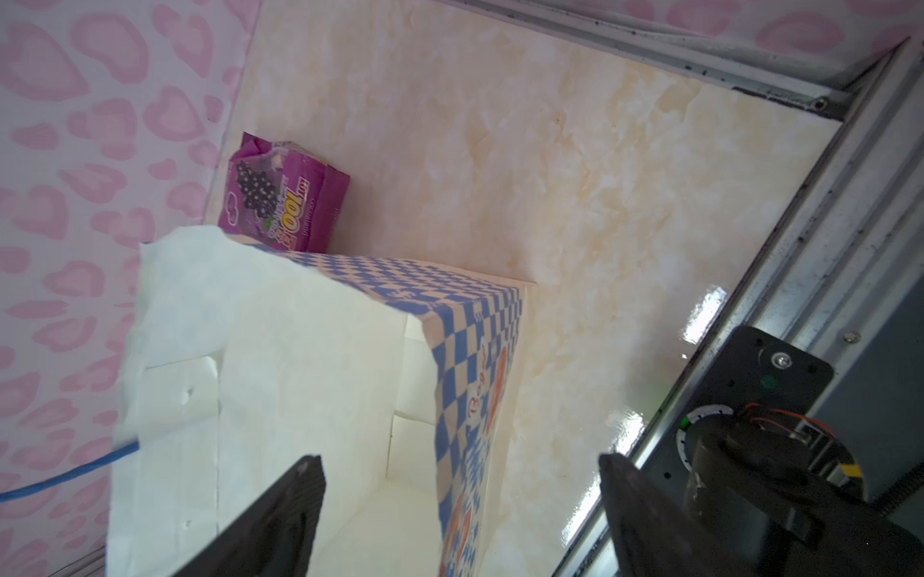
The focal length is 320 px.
The along-axis distance from the fingertips to the purple grape packet seen at (x=279, y=200) works out to 0.339 m.
Relative to the end effector, the purple grape packet seen at (x=279, y=200) falls on the left.
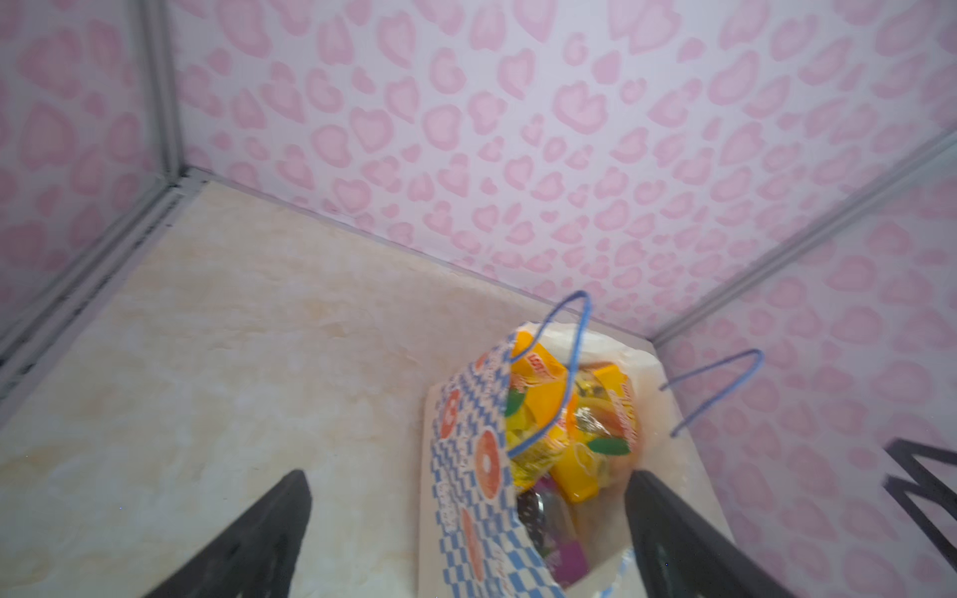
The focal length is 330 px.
The along-axis distance from the fingertips to the bag seen at (x=465, y=425) works out to 0.170 m.
Relative to the end effector, the purple packet seen at (x=570, y=560) falls on the right.
